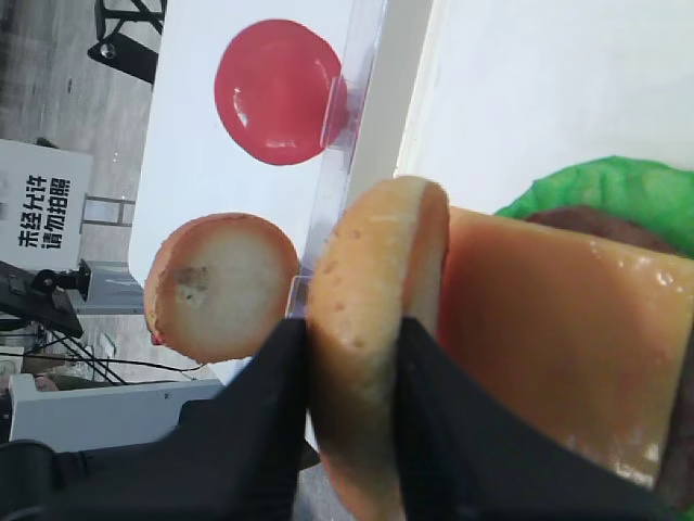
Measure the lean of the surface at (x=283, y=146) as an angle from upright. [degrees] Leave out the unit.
5

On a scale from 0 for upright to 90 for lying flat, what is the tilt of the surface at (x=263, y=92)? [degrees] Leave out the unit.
14

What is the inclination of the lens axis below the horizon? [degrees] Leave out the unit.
37

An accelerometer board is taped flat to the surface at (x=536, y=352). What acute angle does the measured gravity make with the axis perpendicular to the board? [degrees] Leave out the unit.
1

